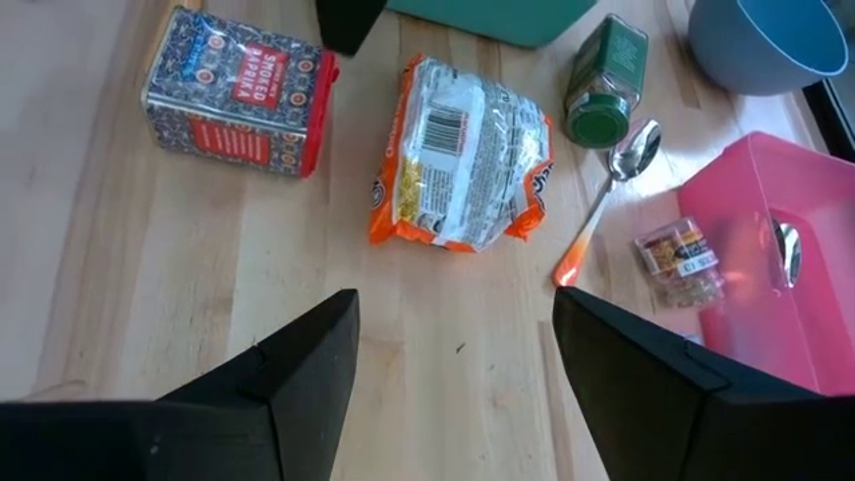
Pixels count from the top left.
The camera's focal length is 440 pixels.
> Which appears later when sweeping across the photo from right to left, the green spice jar or the noodle packet located at <468, 162>?
the noodle packet
> If the robot finishes with the noodle packet located at <468, 162> and moves on to the green spice jar, is its sideways motion in the image to the right or left?
right
> If the photo were rotated 360 degrees, which side would the pink bin located at <782, 328> end up on, left or right?
right
